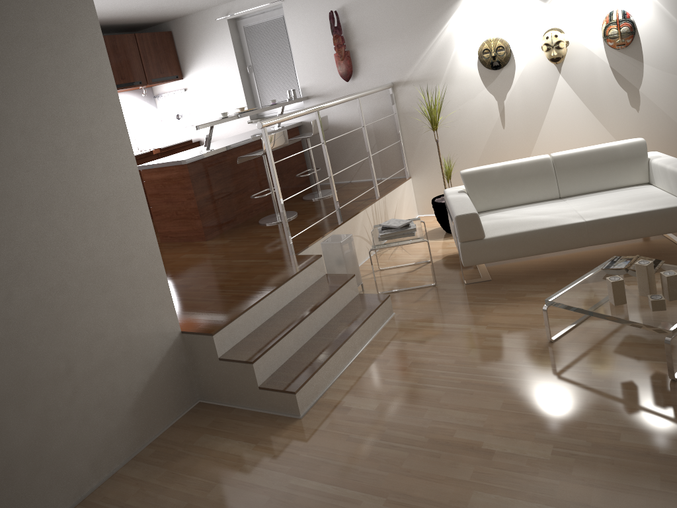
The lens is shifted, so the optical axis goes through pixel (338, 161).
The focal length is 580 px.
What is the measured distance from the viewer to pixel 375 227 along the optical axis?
16.0ft

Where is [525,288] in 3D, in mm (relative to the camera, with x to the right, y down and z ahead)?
(1314, 891, 4073)

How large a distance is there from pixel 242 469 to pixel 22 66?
2.18 m

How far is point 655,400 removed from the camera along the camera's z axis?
264 cm

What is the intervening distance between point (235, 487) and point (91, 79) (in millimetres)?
2139

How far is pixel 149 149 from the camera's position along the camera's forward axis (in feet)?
25.4

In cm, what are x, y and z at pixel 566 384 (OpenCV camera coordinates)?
(114, 112, 289)

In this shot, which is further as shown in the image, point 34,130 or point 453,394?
point 453,394

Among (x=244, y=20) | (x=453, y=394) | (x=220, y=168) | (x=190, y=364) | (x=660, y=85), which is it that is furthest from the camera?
(x=244, y=20)

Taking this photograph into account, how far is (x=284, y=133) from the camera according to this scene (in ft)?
18.2

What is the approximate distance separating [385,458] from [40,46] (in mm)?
2546

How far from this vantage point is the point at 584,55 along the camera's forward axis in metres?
5.19

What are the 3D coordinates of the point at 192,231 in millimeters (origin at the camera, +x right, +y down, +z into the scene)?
(-1374, 665, 5459)

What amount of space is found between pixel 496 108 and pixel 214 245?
300 cm

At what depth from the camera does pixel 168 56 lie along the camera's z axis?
24.4ft

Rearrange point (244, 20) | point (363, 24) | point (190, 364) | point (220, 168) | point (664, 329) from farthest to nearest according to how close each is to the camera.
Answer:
1. point (244, 20)
2. point (363, 24)
3. point (220, 168)
4. point (190, 364)
5. point (664, 329)

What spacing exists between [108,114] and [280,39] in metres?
4.02

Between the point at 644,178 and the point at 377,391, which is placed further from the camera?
the point at 644,178

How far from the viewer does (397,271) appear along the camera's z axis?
4.89m

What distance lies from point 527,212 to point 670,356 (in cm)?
178

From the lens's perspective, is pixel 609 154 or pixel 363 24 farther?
pixel 363 24

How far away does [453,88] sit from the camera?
5867mm

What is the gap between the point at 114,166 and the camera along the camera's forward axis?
3.13m
